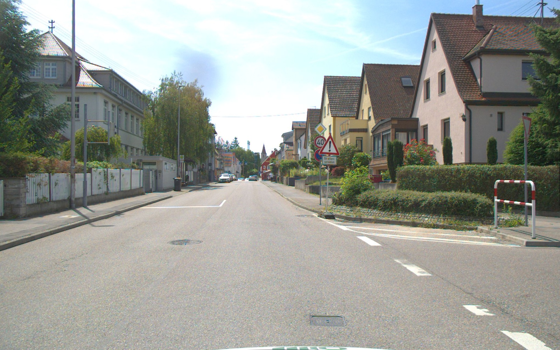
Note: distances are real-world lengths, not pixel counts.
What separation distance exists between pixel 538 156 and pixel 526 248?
8.15 meters

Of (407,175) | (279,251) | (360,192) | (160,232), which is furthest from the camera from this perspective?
(407,175)

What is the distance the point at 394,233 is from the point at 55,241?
8.28m

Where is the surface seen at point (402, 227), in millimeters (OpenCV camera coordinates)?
(3492, 1538, 13881)

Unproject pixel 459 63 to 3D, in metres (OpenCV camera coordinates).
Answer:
(10.12, -6.01, 27.22)

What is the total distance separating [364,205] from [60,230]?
10.2 meters

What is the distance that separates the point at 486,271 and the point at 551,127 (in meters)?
10.6

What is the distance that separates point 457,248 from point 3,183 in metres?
13.8

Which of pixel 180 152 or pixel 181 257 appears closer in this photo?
pixel 181 257

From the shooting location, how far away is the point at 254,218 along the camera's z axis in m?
16.2

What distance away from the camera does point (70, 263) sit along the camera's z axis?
8201 mm

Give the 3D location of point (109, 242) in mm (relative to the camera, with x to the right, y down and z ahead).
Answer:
(-3949, 1506, 10625)

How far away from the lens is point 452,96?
27.0 metres

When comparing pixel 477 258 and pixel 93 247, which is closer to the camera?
pixel 477 258

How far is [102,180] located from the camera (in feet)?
78.0

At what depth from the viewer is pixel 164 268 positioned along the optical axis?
24.5ft

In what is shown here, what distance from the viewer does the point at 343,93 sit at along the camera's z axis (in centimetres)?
6015

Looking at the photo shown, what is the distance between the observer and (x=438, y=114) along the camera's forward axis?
29.0m

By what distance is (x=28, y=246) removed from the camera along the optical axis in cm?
1045

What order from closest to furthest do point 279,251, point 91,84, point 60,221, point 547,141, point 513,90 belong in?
point 279,251, point 60,221, point 547,141, point 513,90, point 91,84

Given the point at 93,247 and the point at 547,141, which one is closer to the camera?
the point at 93,247

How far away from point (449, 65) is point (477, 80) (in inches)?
73.4

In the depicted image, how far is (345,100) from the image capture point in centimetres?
5928
